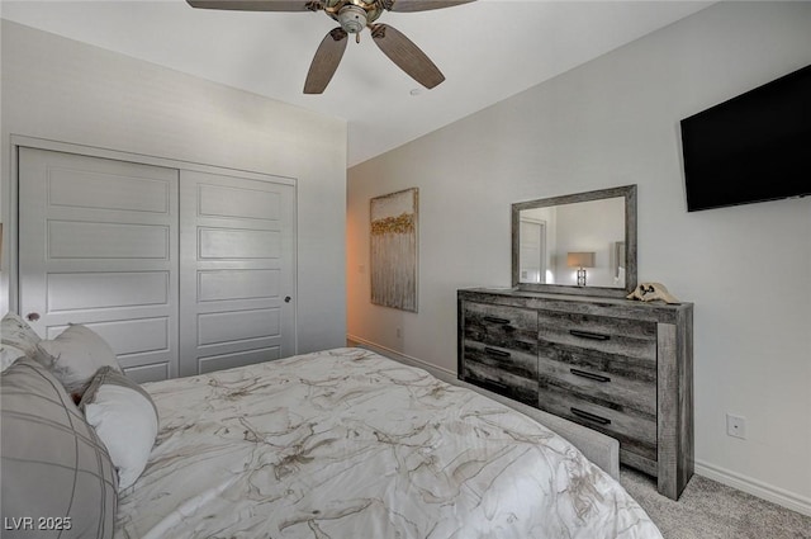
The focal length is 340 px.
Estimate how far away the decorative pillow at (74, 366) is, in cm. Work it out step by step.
Edge pixels: (42, 340), (81, 396)
Real size ≈ 22.7 cm
Apparent size = √((81 − 42)² + (396 − 340)²) = 68 px
Depth = focal length × real size ÷ apparent size = 340 × 22.7 ÷ 68 = 113.5 cm
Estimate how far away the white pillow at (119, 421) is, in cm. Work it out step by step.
Edge pixels: (97, 371), (144, 470)
Real size ≈ 30.3 cm
Apparent size = √((144 − 97)² + (470 − 371)²) = 110 px
Depth = focal length × real size ÷ apparent size = 340 × 30.3 ÷ 110 = 93.7 cm
